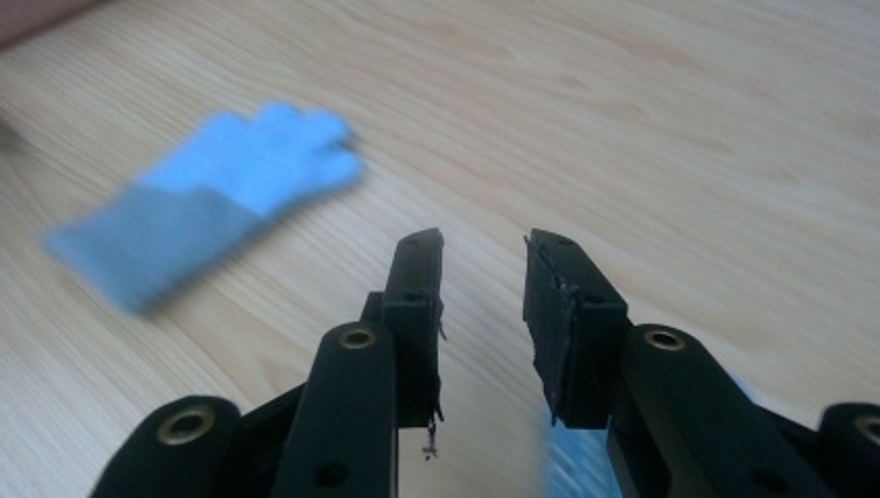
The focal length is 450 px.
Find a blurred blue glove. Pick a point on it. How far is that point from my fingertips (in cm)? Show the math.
Where the fingertips would meet: pixel (474, 274), depth ≈ 11.2 cm
Blurred blue glove: pixel (210, 198), depth ≈ 20.4 cm
Forward = object depth - fingertip depth = 20.4 - 11.2 = 9.2 cm
Right of the fingertips ≈ -11.3 cm
Down from the fingertips ≈ -2.9 cm
Distance = sqrt(forward^2 + right^2 + down^2) = sqrt(9.2^2 + (-11.3)^2 + (-2.9)^2) = 14.9 cm
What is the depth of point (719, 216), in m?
0.213
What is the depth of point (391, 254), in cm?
19.7
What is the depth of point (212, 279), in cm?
18.9
